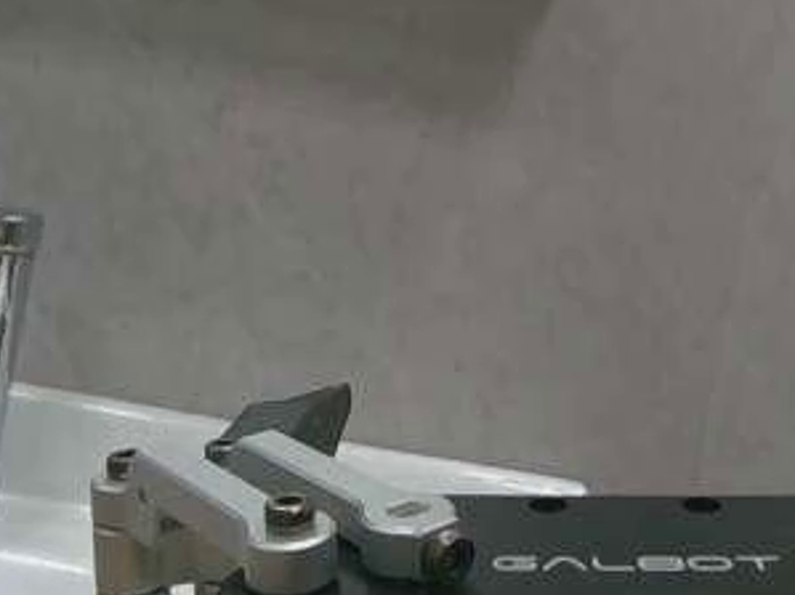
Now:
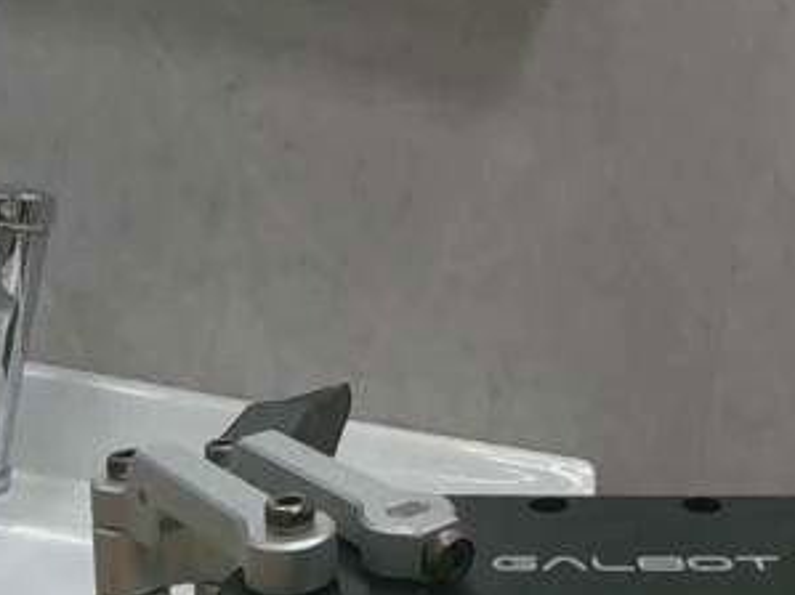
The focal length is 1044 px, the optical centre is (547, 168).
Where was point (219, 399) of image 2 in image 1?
[209, 420]
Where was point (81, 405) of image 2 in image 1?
[69, 426]
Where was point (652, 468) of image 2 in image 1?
[647, 482]
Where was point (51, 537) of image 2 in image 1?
[38, 563]
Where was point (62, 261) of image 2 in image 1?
[49, 282]
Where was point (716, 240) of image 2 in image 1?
[711, 259]
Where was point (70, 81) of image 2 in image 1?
[59, 98]
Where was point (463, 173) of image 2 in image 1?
[455, 192]
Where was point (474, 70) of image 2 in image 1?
[466, 87]
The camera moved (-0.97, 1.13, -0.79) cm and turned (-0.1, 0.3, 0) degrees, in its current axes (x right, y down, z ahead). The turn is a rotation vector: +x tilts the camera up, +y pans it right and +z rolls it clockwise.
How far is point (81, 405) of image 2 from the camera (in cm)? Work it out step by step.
Same point in image 1: (69, 426)
Lens distortion: small
Corrected for the turn = (69, 426) rotated by (0.1, -0.3, 0) degrees = (63, 425)
Disparity in y = 425 - 405 = 20 px
Pixels from centre = 425 - 168 = 257 px
Depth = (focal length * move down - pixels from centre * move ahead) / disparity = (1044 * 1.13 - 257 * (-0.79)) / 20 = (1179.72 - (-203.03)) / 20 = 1382.75 / 20 = 69.1 cm
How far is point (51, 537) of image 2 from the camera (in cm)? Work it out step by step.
Same point in image 1: (38, 563)
Lens distortion: small
Corrected for the turn = (38, 563) rotated by (0.1, -0.3, 0) degrees = (32, 562)
Disparity in y = 562 - 537 = 25 px
Pixels from centre = 562 - 168 = 394 px
Depth = (focal length * move down - pixels from centre * move ahead) / disparity = (1044 * 1.13 - 394 * (-0.79)) / 25 = (1179.72 - (-311.26)) / 25 = 1490.98 / 25 = 59.6 cm
